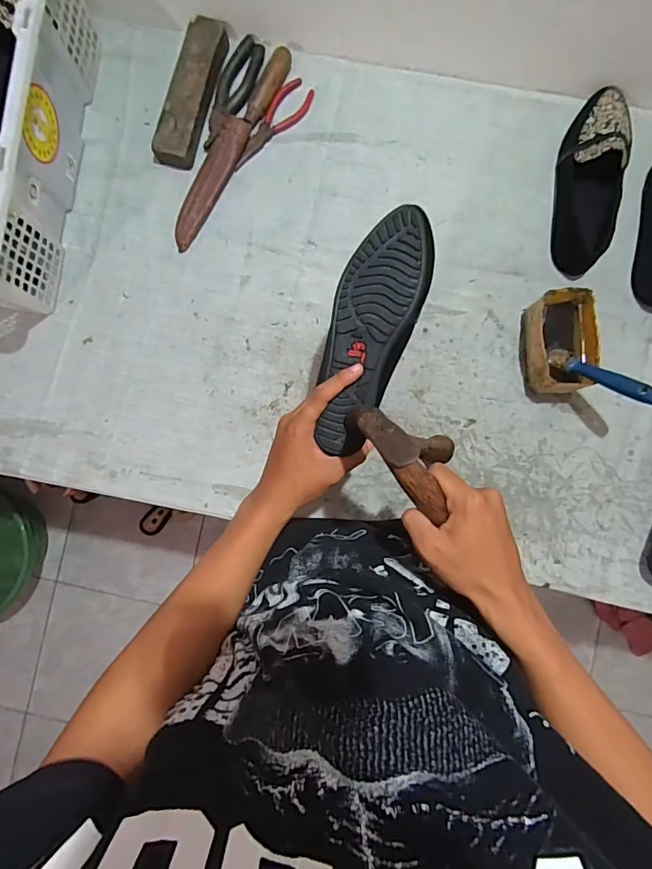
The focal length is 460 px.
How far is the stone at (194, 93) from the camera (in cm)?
64.8
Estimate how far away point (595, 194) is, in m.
0.585
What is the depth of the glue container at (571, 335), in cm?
60.1
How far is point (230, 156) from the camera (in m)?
0.633
